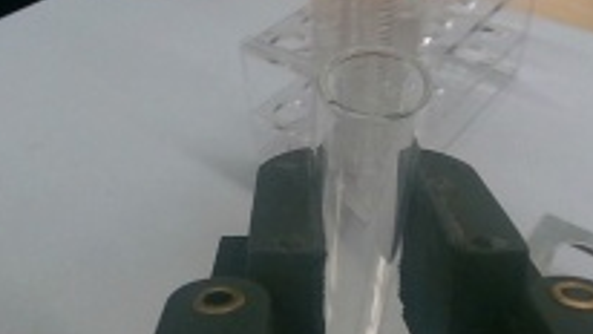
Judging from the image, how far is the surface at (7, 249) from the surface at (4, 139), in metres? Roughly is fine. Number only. 0.09
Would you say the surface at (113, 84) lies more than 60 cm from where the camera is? No.
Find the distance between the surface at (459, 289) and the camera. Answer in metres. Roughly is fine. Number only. 0.08
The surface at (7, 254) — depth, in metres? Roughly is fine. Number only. 0.30
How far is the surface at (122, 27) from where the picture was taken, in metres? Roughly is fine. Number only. 0.46
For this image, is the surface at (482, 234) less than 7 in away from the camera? Yes.
